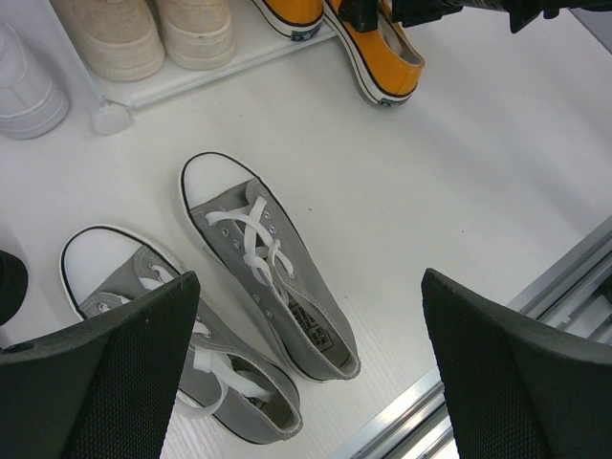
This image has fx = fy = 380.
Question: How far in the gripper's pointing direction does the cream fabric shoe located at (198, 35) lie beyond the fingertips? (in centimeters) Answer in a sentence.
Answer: The approach-axis offset between the TCP and the cream fabric shoe located at (198, 35) is 32.4 cm.

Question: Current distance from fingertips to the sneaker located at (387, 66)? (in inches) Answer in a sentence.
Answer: The sneaker located at (387, 66) sits 13.5 in from the gripper's fingertips.

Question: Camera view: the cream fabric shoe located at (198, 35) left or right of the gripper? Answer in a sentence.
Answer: The lateral correction needed for the cream fabric shoe located at (198, 35) is to the left.

